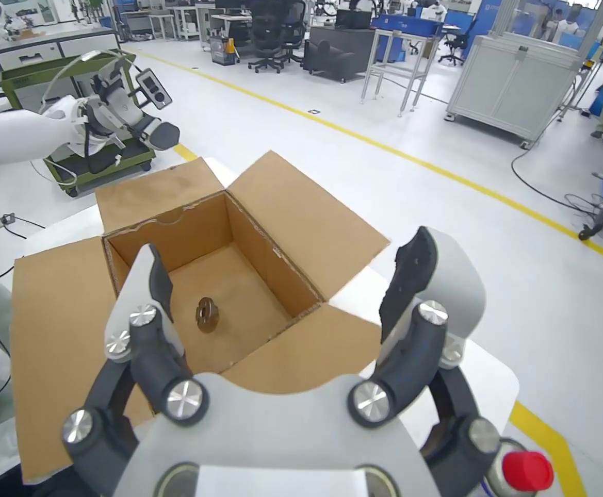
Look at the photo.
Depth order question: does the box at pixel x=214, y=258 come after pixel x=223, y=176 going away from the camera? Nope.
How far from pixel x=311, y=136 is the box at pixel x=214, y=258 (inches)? About 84.5 in.
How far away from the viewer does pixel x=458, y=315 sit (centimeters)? About 8.0 cm.
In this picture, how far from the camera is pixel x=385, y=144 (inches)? About 93.1 in.
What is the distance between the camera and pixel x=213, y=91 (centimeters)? About 300.9 cm.
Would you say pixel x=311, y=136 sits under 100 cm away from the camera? Nope.
